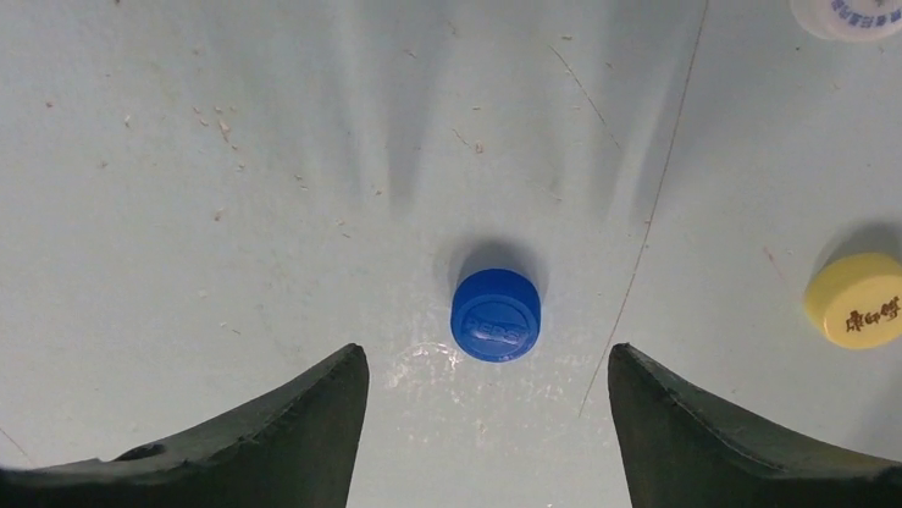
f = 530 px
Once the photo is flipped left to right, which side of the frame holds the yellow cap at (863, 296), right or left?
Left
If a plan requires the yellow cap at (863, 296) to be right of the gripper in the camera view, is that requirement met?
Yes
